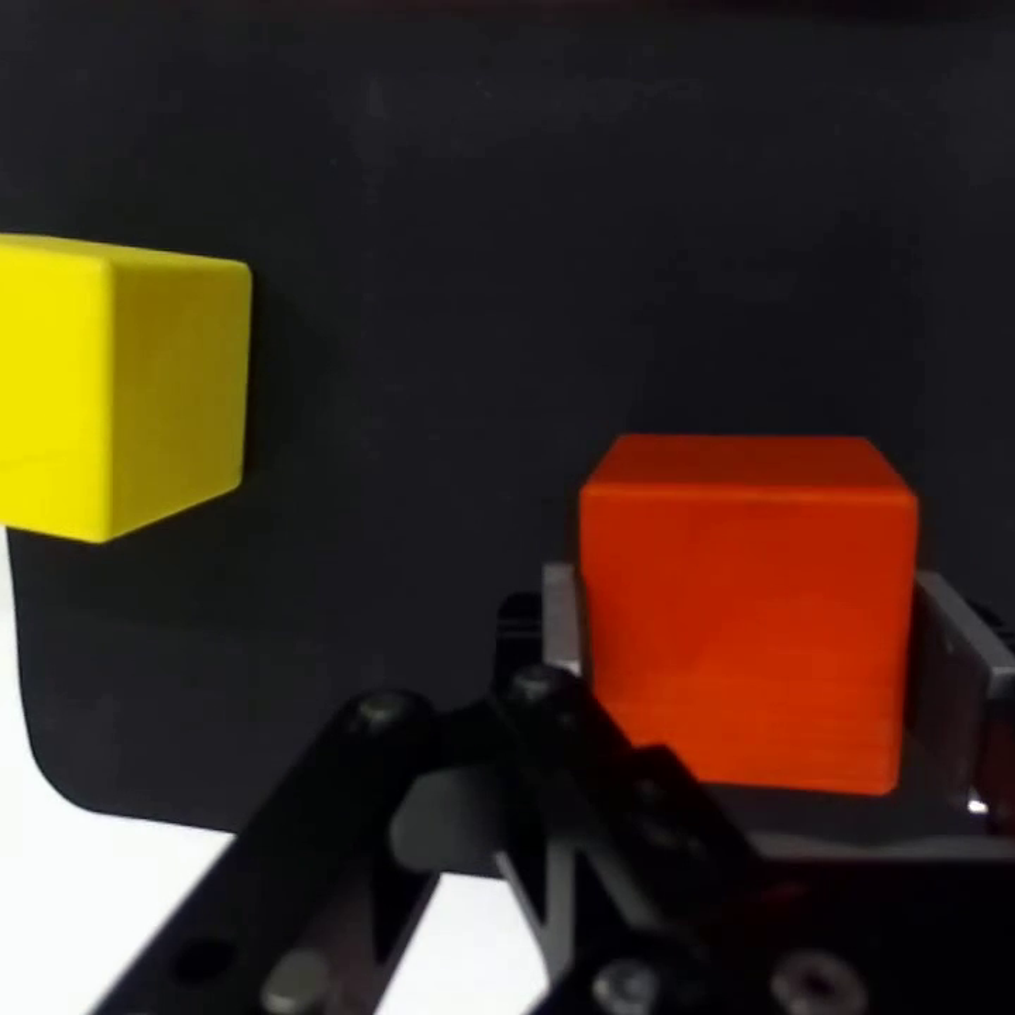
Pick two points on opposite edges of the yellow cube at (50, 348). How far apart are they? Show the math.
True span ≈ 5.1 cm
Endpoints: (40, 533), (56, 239)
Apparent span = √((56 − 40)² + (533 − 239)²) = 294 px
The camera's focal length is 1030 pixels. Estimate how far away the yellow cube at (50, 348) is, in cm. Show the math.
Distance = focal length × true span / apparent span = 1030 × 5.1 / 294 = 17.9 cm
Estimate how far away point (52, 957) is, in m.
0.277
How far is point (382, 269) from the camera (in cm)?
21.4
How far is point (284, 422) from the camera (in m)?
0.226
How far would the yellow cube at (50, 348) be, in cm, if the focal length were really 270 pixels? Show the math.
Distance = focal length × true span / apparent span = 270 × 5.1 / 294 = 4.7 cm
